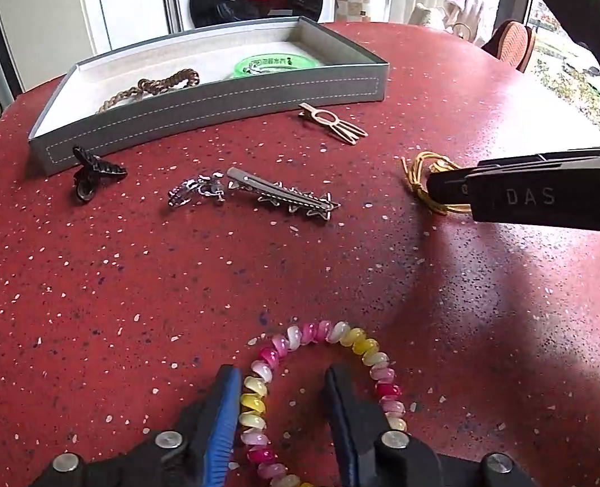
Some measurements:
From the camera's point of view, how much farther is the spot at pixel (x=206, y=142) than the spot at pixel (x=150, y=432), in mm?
125 millimetres

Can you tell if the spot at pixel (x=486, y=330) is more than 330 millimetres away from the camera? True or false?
False

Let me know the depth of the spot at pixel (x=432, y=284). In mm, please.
158 millimetres

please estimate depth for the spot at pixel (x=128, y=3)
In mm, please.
921 millimetres

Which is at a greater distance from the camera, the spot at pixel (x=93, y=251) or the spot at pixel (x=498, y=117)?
The spot at pixel (x=498, y=117)

